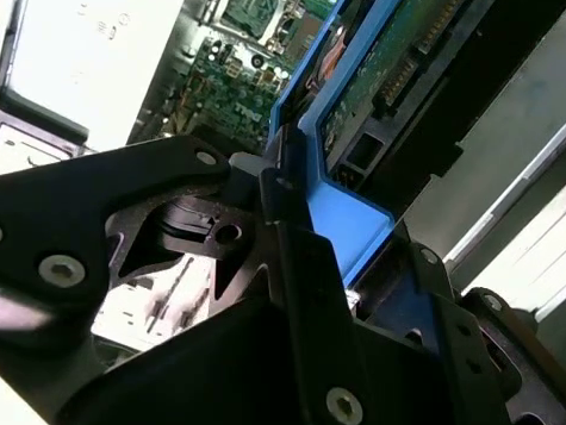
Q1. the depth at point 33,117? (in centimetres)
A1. 29.7cm.

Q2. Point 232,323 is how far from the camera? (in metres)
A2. 0.079m.

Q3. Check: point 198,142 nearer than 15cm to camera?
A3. Yes.

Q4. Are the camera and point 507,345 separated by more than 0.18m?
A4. No.

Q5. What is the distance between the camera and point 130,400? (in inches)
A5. 2.4in.

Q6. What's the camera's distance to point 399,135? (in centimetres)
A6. 12.5cm.

